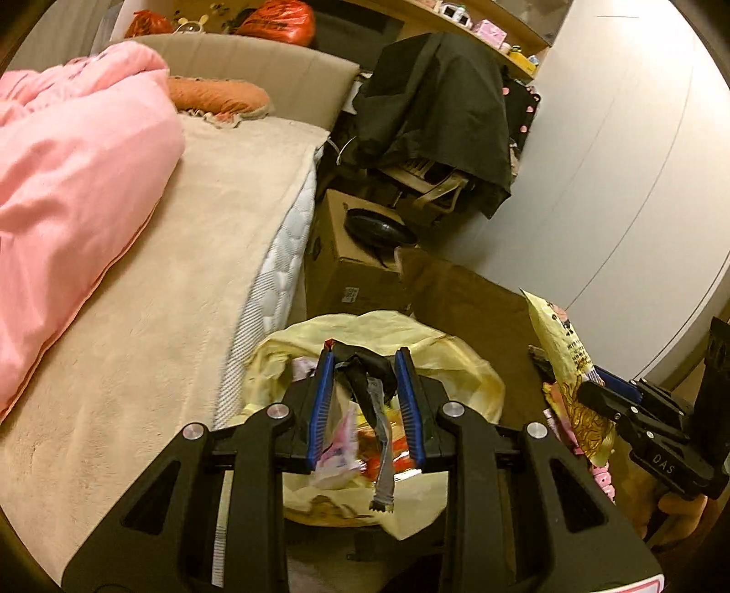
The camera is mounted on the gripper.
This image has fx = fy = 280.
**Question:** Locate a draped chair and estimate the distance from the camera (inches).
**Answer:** [438, 119], 31.0 inches

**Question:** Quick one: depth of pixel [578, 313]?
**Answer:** 29.7 inches

